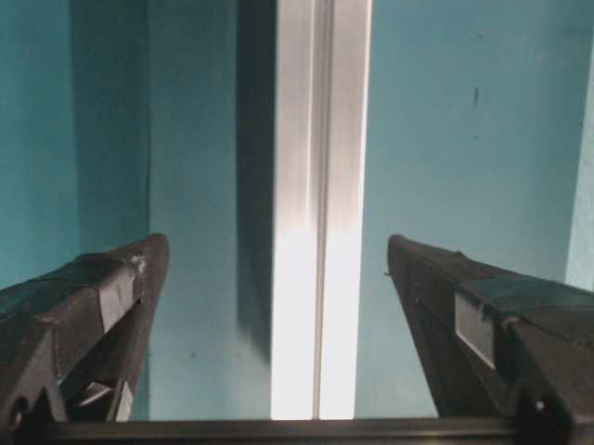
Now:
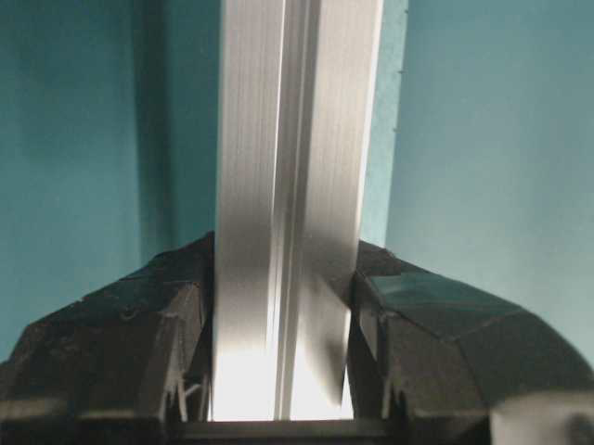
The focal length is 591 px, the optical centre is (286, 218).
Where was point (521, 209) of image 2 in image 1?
out of view
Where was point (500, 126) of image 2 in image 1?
out of view
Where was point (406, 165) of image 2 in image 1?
out of view
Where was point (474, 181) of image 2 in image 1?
out of view
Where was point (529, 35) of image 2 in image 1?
out of view
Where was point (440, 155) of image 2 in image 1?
out of view
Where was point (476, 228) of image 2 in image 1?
out of view
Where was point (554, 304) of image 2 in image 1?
out of view
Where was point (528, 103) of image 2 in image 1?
out of view
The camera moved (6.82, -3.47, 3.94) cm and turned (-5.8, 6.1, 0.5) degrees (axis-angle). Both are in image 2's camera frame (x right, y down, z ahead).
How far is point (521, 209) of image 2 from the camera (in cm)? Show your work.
Match in image 1: out of view, so can't triangulate
Estimated depth ≈ 18.9 cm
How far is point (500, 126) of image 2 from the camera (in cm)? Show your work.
Match in image 1: out of view, so can't triangulate
Estimated depth ≈ 18.3 cm
